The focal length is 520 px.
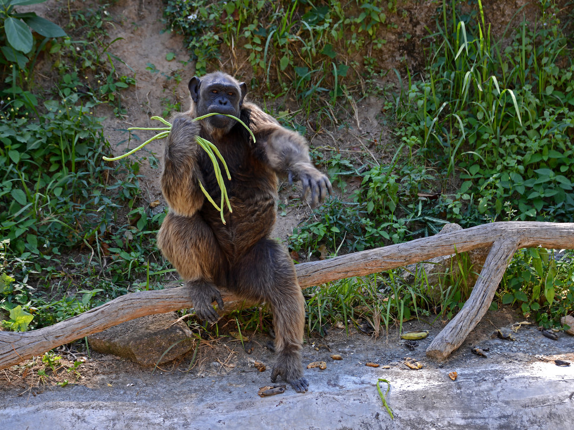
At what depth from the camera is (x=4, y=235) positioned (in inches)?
213

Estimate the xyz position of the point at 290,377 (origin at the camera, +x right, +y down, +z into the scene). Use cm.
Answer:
(3, 126, 404)

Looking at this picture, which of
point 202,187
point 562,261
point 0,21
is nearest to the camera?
point 202,187

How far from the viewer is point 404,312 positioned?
5002 mm

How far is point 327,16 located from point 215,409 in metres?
5.26

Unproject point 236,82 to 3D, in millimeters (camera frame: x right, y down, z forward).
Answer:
(-431, -1137, 4464)

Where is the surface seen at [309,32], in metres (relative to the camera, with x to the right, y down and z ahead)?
(0.30, -2.47, 7.04)

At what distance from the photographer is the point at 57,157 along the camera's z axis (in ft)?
19.7

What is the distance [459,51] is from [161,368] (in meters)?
4.85

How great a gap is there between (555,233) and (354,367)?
203 centimetres

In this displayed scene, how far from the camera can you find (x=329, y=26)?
701cm

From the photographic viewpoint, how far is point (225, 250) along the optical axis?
14.4 ft

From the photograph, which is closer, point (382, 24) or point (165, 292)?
point (165, 292)

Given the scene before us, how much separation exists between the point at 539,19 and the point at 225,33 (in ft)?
13.5

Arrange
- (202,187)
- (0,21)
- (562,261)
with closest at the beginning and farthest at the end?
1. (202,187)
2. (562,261)
3. (0,21)

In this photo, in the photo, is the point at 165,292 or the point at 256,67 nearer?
the point at 165,292

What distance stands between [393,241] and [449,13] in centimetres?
341

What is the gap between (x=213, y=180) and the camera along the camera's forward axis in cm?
431

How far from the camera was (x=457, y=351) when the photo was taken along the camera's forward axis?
14.6 ft

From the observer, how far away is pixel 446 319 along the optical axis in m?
4.92

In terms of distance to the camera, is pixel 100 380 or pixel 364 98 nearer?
pixel 100 380

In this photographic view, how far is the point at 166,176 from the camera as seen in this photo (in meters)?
4.03

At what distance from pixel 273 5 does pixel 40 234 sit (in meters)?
4.12
